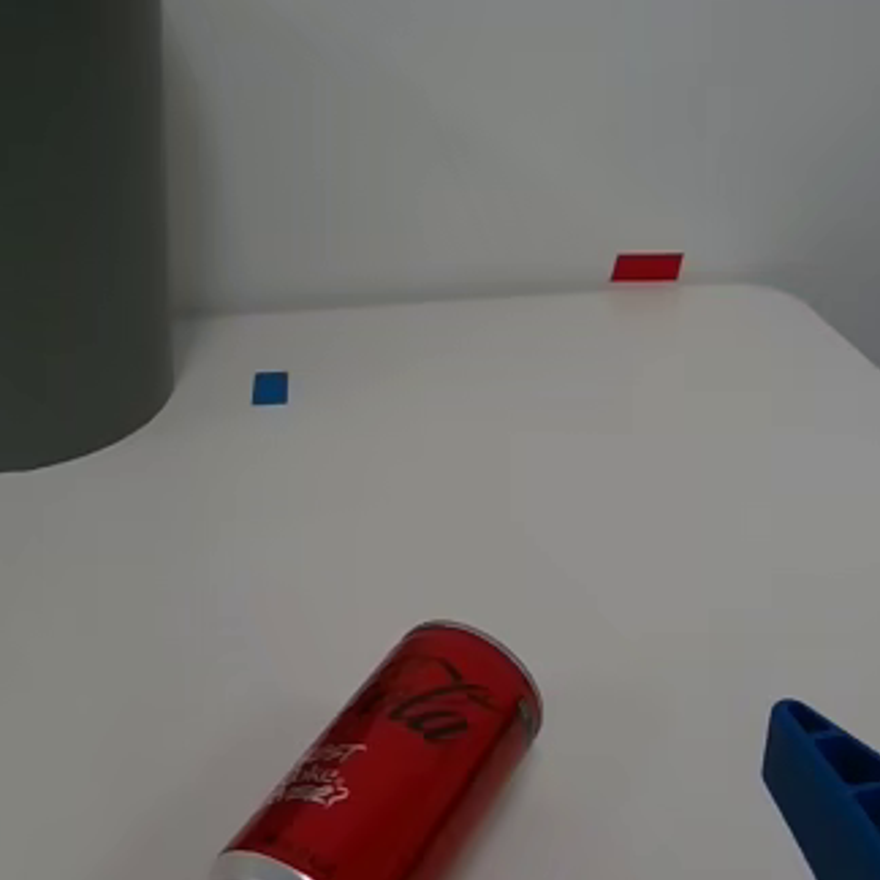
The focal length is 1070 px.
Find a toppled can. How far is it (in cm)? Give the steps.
Location: (384, 813)
Edge pixels: (294, 765), (448, 857)
Size in pixels = √((448 − 294)² + (857 − 765)²) = 179 px
Actual size ≈ 4.7 cm
Depth = focal length × actual size ÷ size in pixels = 1070 × 4.7 ÷ 179 = 28.1 cm
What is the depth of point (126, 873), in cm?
31.6
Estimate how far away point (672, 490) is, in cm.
48.6
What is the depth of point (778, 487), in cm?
48.6
